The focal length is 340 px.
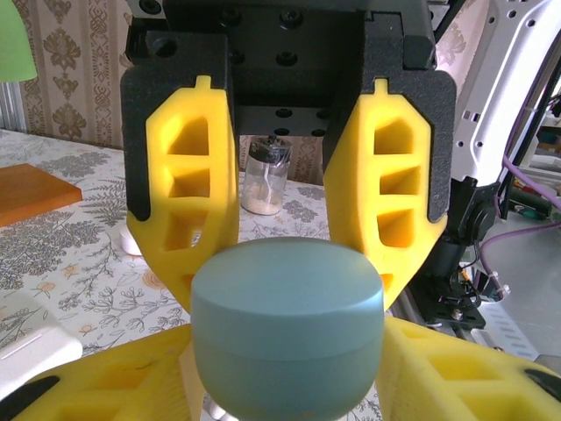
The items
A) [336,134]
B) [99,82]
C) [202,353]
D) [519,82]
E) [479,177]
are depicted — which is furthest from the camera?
[99,82]

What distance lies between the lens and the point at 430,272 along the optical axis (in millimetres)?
431

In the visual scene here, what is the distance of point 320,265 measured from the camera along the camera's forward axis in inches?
2.86

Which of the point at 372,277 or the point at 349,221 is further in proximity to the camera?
the point at 349,221

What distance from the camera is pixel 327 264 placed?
2.87 inches

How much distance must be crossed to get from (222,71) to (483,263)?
0.512 meters

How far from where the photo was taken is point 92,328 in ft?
0.956

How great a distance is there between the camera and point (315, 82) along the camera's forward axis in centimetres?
11.6

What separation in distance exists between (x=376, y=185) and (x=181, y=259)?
0.054 meters

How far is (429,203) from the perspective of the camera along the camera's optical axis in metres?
0.090

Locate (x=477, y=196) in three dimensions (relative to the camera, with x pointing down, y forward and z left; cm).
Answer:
(-1.6, 36.3, -20.8)

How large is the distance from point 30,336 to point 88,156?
43.7 centimetres

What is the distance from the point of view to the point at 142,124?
3.26 inches

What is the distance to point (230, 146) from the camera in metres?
0.088

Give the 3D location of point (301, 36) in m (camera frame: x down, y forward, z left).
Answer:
(-0.049, 0.095, -0.005)

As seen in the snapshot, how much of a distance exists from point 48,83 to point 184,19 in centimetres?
75.1

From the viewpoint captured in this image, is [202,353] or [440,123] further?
[440,123]

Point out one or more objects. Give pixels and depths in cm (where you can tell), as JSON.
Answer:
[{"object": "light-blue case", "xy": [289, 325], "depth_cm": 5.3}, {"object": "small glass jar", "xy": [265, 175]}, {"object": "squarish white case", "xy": [31, 352], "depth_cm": 24.0}]
